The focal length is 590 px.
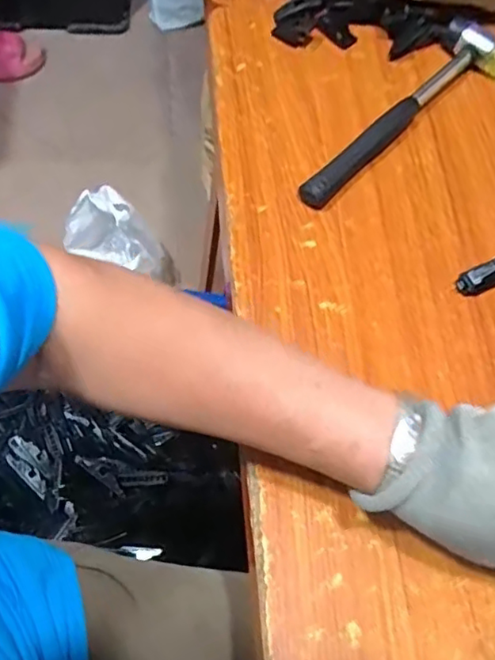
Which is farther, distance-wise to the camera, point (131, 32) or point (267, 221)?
point (131, 32)

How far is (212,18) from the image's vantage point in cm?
63.5

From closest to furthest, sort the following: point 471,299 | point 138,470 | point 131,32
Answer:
1. point 471,299
2. point 138,470
3. point 131,32

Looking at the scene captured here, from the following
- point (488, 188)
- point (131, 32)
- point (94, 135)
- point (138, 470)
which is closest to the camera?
point (488, 188)

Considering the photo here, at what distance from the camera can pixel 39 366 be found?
308 mm

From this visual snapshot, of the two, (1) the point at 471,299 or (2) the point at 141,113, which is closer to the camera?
(1) the point at 471,299

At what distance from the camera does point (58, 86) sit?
1495 millimetres

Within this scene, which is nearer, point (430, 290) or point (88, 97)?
point (430, 290)

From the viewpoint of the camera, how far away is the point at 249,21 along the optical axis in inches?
24.59

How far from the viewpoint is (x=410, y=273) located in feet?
1.623

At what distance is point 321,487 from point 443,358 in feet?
0.453

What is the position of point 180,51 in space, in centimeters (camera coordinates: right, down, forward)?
(-16.7, -61.5, 147.7)

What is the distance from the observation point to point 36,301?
0.892ft

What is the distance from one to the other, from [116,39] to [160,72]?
16.9 centimetres

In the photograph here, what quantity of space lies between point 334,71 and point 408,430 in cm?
39.0

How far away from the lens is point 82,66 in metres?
1.526

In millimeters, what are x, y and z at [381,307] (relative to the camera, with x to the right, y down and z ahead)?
(95, -11, 472)

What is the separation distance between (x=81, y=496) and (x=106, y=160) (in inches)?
37.19

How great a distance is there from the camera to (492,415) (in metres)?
0.343

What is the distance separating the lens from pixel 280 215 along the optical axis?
51.0 cm

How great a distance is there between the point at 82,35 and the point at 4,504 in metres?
1.285

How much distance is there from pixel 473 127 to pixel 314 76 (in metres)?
0.144

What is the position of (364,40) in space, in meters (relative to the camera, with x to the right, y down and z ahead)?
(0.098, -0.253, 0.625)
